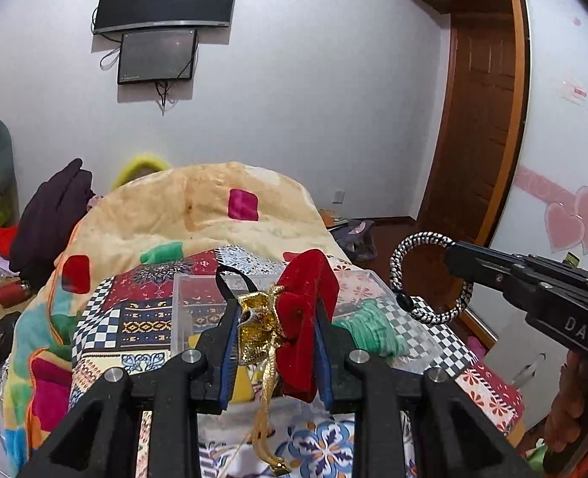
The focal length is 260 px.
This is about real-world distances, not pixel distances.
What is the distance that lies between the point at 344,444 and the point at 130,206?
687 mm

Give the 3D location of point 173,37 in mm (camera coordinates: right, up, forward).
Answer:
(-568, 996, 902)

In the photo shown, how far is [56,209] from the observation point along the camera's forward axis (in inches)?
19.77

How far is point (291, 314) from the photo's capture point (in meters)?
0.107

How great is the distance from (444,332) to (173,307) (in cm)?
39.9

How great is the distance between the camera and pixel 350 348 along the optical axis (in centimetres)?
8.3

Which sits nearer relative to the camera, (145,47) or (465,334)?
(145,47)

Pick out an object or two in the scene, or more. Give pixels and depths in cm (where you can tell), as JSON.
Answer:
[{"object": "gold tassel", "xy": [266, 393]}, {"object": "gold drawstring bag", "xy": [255, 327], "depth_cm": 10.9}, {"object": "heaped cream blanket", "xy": [199, 203], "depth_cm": 63.8}, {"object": "red velvet pouch", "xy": [306, 306], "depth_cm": 10.6}, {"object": "clear plastic box", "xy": [191, 302]}]

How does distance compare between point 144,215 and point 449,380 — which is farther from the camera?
point 144,215

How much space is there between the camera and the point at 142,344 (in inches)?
9.76

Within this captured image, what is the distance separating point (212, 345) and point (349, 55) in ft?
5.919

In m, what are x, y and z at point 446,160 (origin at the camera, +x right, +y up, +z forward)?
(1.270, 0.647, 1.850)

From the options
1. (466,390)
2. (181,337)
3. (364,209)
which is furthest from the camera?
(364,209)

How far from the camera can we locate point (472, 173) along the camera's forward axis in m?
1.621

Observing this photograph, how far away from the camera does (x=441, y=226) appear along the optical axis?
6.467 feet

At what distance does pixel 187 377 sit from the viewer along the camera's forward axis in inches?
2.54

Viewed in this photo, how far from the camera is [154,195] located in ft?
2.006

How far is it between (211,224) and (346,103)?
1362 mm
